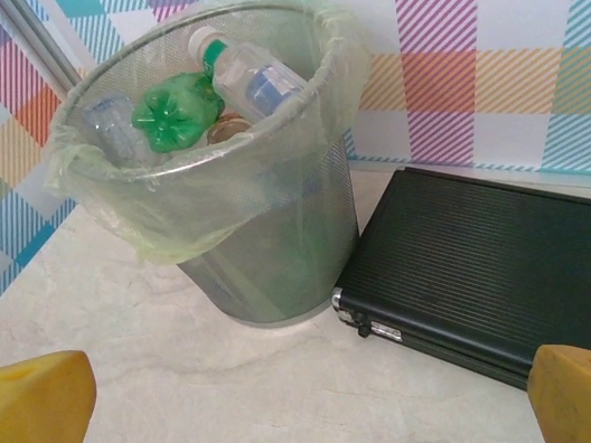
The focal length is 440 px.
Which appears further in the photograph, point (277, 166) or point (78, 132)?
point (78, 132)

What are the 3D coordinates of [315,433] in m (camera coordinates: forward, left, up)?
(0.441, -0.020, -0.211)

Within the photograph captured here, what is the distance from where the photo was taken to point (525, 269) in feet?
1.376

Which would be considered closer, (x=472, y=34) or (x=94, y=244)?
(x=472, y=34)

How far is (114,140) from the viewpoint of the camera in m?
0.409

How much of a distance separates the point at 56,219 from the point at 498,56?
2.574 feet

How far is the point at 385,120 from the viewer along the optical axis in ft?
2.034

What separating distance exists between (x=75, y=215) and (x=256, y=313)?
0.458m

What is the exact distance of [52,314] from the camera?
642 mm

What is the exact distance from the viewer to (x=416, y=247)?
18.47 inches

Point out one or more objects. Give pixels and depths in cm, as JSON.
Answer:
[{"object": "black case", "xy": [510, 274], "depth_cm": 42.0}, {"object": "desk", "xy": [288, 408], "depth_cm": 46.4}]

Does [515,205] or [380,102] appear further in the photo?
[380,102]

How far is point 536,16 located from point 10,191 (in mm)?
811

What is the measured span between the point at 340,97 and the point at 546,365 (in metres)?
0.301

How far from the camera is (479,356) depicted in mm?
393

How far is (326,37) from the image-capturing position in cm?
37.5

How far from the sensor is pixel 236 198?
33.7cm

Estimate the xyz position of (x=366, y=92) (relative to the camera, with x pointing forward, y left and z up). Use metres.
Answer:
(0.595, -0.097, 0.177)
